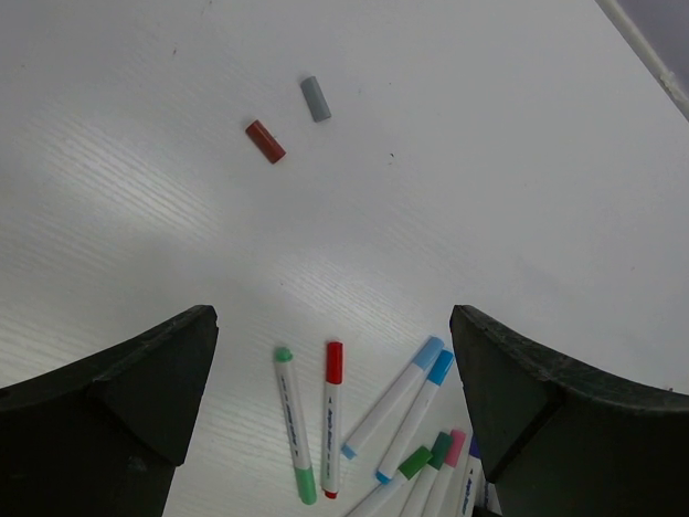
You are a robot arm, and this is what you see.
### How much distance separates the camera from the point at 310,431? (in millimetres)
Roughly 327 mm from the viewpoint.

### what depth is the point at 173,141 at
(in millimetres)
It's about 282 mm away.

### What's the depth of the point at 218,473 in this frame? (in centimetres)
It's about 30.0 cm away.

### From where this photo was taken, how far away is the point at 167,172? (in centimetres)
I'd say 28.1 cm.

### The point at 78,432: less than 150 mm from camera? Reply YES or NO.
YES

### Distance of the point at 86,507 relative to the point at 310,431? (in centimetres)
Approximately 26.5 cm.

